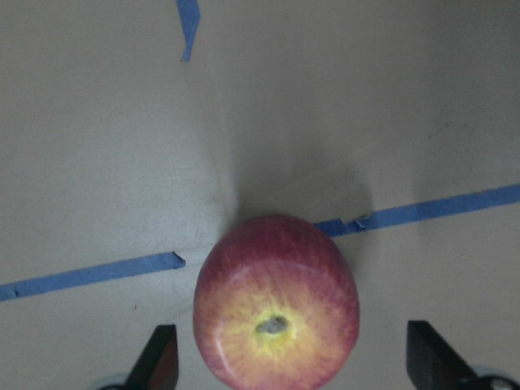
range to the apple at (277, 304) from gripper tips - 25 millimetres.
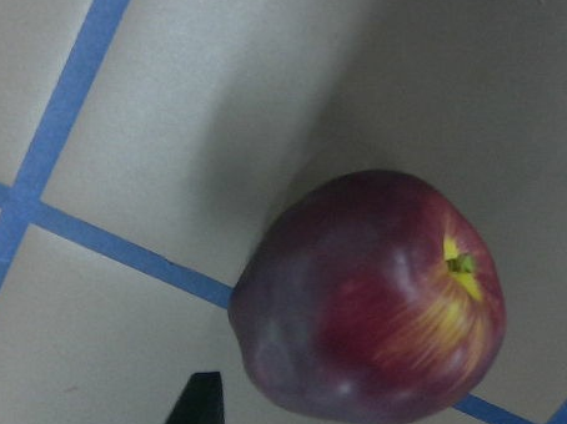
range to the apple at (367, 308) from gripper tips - 21 millimetres.
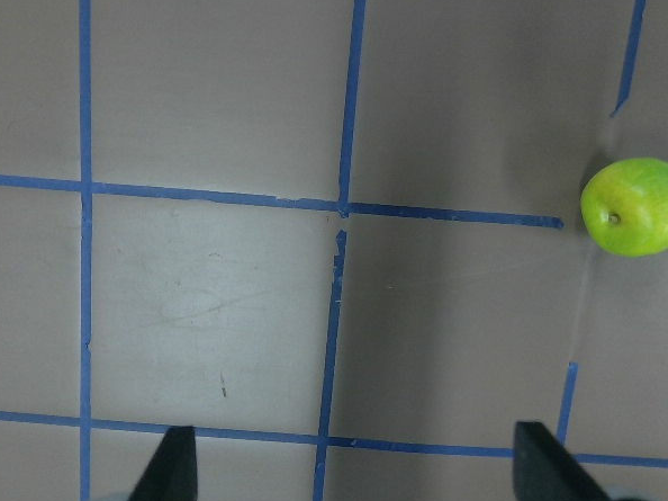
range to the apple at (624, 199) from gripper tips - 368 millimetres.
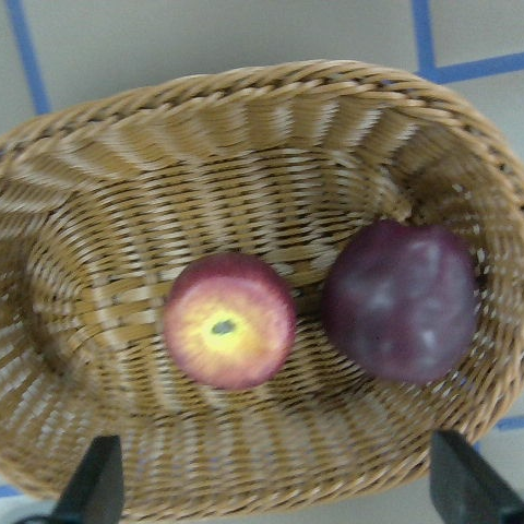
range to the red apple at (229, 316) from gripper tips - 99 millimetres.
